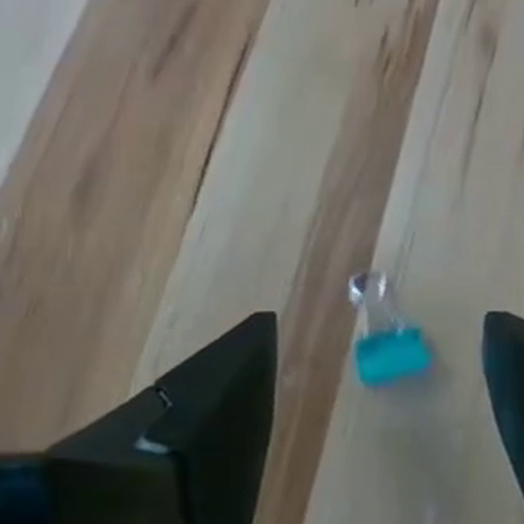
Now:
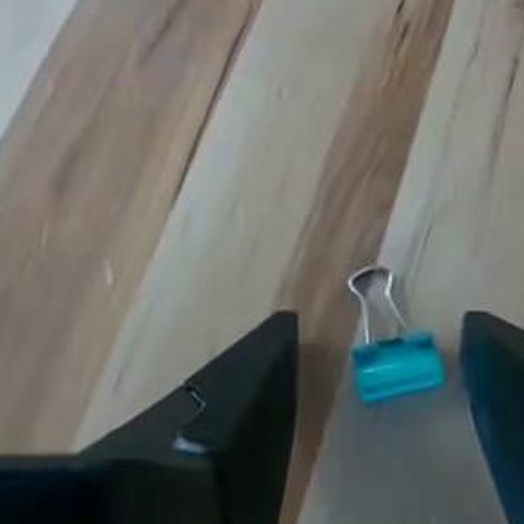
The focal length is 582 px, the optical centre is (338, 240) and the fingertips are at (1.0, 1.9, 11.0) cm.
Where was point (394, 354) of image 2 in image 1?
[389, 347]
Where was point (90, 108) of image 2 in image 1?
[105, 120]
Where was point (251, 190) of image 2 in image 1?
[259, 203]
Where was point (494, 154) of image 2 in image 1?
[464, 174]
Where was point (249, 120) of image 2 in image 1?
[255, 138]
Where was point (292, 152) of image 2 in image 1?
[294, 169]
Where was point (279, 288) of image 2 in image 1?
[290, 292]
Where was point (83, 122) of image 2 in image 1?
[98, 135]
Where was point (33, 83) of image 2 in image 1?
[44, 95]
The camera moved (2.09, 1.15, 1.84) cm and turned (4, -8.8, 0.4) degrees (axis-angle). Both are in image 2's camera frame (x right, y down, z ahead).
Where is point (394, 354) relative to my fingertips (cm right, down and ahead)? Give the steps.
Same point in image 1: (389, 347)
Lens distortion: small
Without the rotation = (389, 347) rotated by (-4, 8.8, -0.4) degrees = (484, 392)
Disparity in x = 484 - 394 = 90 px
Pixels from centre = 484 - 338 = 146 px
Depth = (focal length * move right - pixels from centre * move ahead) / disparity = (582 * 2.09 - 146 * 1.84) / 90 = (1216.38 - 268.64) / 90 = 947.74 / 90 = 10.5 cm
Right of the camera = (x - centre x) * depth / focal length = (394 - 338) * 10.5 / 582 = 1.0 cm
Down from the camera = (y - centre y) * depth / focal length = (354 - 240) * 10.5 / 582 = 2.1 cm
Offset = (right, down, depth) - fingertips = (1.0, 2.1, 10.5) - (1.0, 1.9, 11.0) = (0.0, 0.2, -0.5) cm
Between the fingers? yes
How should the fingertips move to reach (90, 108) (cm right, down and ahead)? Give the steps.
Same point in image 1: (105, 120)
Lens distortion: small
Without the rotation = (105, 120) rotated by (-4, 8.8, -0.4) degrees = (205, 168)
Disparity in x = 205 - 90 = 115 px
Pixels from centre = 205 - 338 = -133 px
Depth = (focal length * move right - pixels from centre * move ahead) / disparity = (582 * 2.09 - (-133) * 1.84) / 115 = (1216.38 - (-244.72)) / 115 = 1461.1 / 115 = 12.7 cm
Right of the camera = (x - centre x) * depth / focal length = (90 - 338) * 12.7 / 582 = -5.4 cm
Down from the camera = (y - centre y) * depth / focal length = (108 - 240) * 12.7 / 582 = -2.9 cm
Offset = (right, down, depth) - fingertips = (-5.4, -2.9, 12.7) - (1.0, 1.9, 11.0) = (-6.4, -4.8, 1.7) cm
Between the fingers? no
